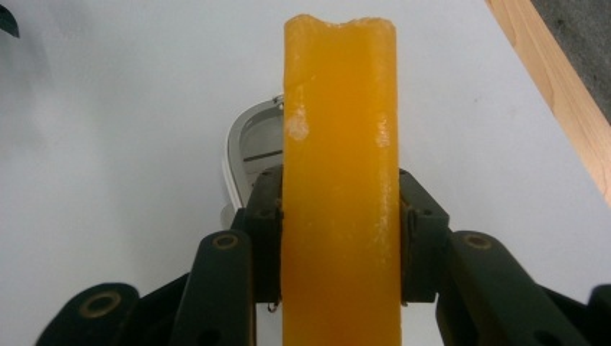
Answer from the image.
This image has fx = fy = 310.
[INFO] farther from viewpoint the spot at (290, 297) vs the spot at (438, 120): the spot at (438, 120)
[INFO] farther from viewpoint the spot at (561, 19) vs the spot at (529, 130): the spot at (561, 19)
[INFO] farther from viewpoint the spot at (84, 160) vs the spot at (242, 232): the spot at (84, 160)
